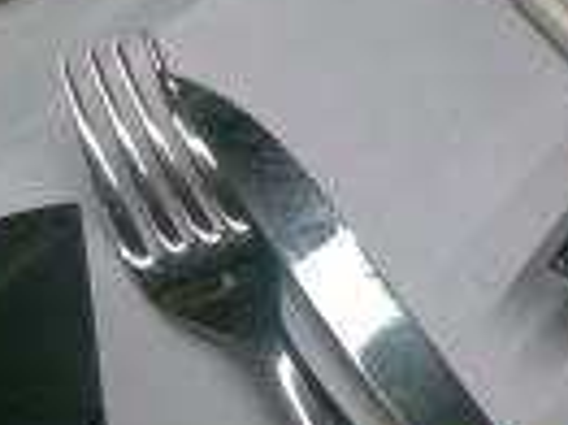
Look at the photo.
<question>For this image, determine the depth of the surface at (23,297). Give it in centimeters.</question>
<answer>8 cm.</answer>
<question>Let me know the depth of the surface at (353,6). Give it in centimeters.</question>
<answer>23 cm.</answer>
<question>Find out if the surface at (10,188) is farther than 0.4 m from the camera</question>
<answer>No.</answer>
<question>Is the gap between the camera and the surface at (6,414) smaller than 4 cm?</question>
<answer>No.</answer>
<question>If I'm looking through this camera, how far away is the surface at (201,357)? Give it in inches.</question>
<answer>7 in.</answer>
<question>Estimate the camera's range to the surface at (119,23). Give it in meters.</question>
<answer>0.22 m.</answer>
